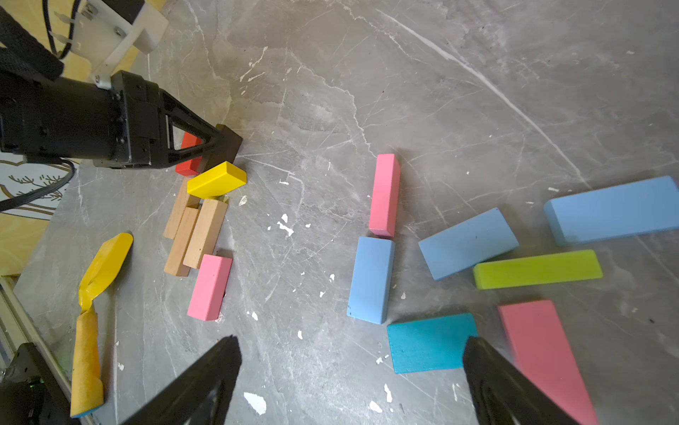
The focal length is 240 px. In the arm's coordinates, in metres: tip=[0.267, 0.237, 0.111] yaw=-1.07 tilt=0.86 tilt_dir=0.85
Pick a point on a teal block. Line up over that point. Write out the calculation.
Teal block: pixel (430, 342)
Spot straight below the gripper: (392, 329)
Offset right in the picture ≈ 0.026 m
Offset up in the picture ≈ -0.007 m
Picture right, in the arm's axes = (cos(yaw), sin(yaw)) = (cos(-1.07), sin(-1.07)) = (0.480, -0.877)
Picture up, in the arm's axes = (-sin(yaw), cos(yaw)) = (0.877, 0.480)
Move = offset right × picture right + offset up × picture up = 0.026 × (0.480, -0.877) + (-0.007) × (0.877, 0.480) = (0.006, -0.026) m
New position = tip + move = (0.267, 0.237) + (0.006, -0.026) = (0.273, 0.211) m
Distance to move = √(0.006² + (-0.026)²) = 0.027 m
Lined up already (within 0.02 m)? 0.027 ≥ 0.02, so no
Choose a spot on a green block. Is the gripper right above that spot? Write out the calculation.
Green block: pixel (536, 268)
Spot straight below the gripper: (392, 329)
Offset right in the picture ≈ 0.090 m
Offset up in the picture ≈ 0.035 m
Picture right, in the arm's axes = (cos(yaw), sin(yaw)) = (cos(-1.07), sin(-1.07)) = (0.480, -0.877)
Picture up, in the arm's axes = (-sin(yaw), cos(yaw)) = (0.877, 0.480)
Move = offset right × picture right + offset up × picture up = 0.090 × (0.480, -0.877) + 0.035 × (0.877, 0.480) = (0.074, -0.062) m
New position = tip + move = (0.267, 0.237) + (0.074, -0.062) = (0.341, 0.175) m
Distance to move = √(0.074² + (-0.062)²) = 0.097 m
Lined up (within 0.02 m)? 0.097 ≥ 0.02, so no
